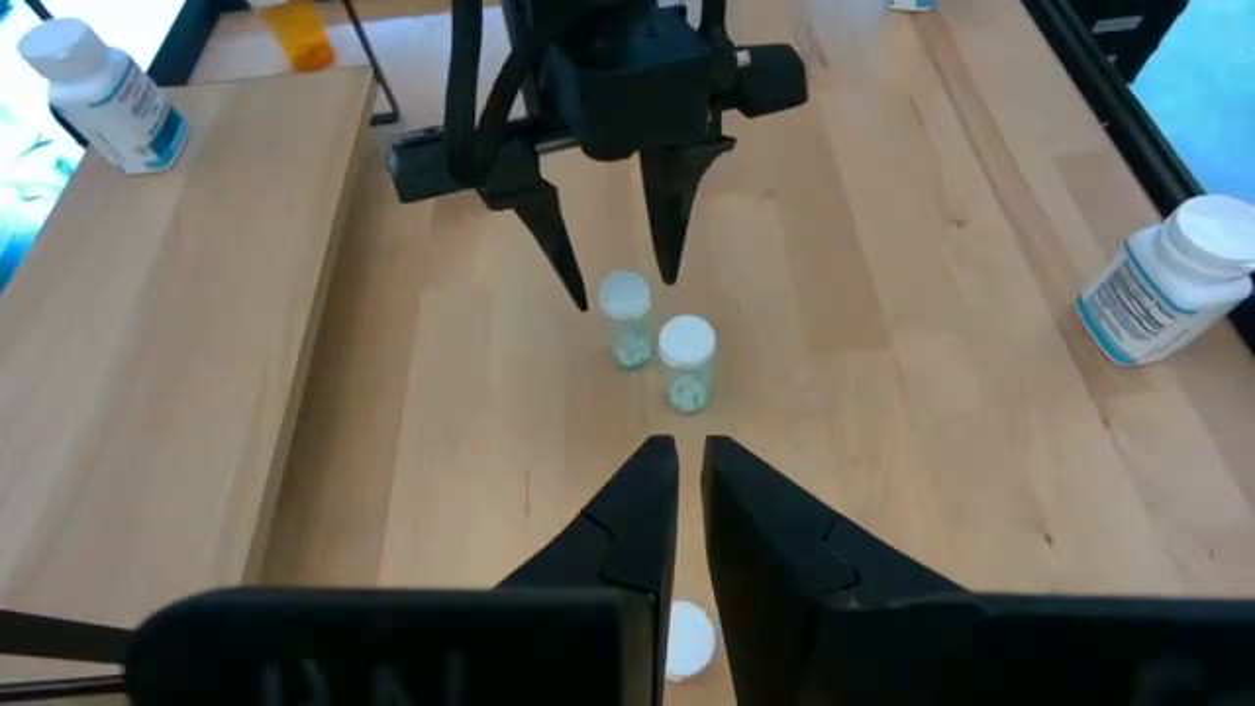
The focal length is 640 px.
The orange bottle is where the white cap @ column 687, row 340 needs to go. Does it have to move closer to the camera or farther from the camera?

farther

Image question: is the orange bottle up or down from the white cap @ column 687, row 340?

up

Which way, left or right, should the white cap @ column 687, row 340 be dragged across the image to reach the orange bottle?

left

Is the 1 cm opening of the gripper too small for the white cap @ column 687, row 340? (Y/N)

Y

